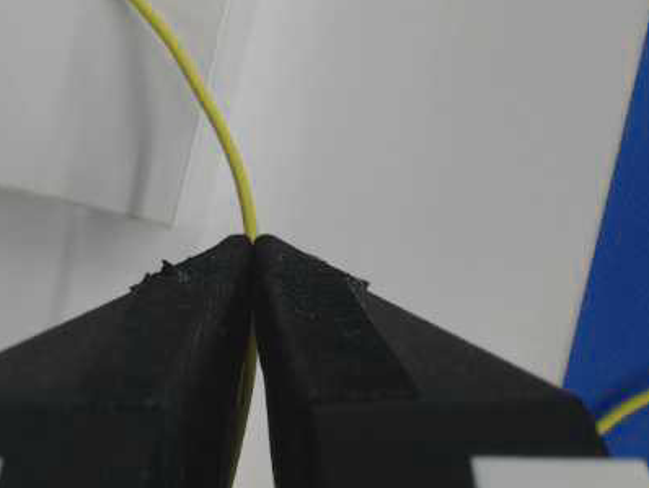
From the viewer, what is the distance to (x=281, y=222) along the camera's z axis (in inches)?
8.77

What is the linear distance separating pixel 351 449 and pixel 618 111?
17.3 cm

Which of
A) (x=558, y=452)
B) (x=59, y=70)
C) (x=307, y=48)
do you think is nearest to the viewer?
(x=558, y=452)

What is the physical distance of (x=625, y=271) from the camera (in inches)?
9.41

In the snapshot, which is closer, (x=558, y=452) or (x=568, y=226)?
(x=558, y=452)

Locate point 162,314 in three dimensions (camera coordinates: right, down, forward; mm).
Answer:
(-17, 7, 107)

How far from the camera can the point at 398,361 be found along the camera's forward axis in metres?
0.09

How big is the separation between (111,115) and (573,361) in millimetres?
116

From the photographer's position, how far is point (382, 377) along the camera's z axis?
0.09 metres

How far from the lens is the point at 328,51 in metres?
0.22

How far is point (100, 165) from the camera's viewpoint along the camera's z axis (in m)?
0.20

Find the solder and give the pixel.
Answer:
[199, 92]

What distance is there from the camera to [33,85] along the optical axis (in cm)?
19.6

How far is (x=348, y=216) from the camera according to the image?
22.4cm

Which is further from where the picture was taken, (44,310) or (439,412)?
(44,310)

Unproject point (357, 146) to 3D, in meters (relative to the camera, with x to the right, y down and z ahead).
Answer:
(0.007, -0.021, 0.223)

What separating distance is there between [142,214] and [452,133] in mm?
70

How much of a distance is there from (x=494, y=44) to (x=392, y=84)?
24 millimetres
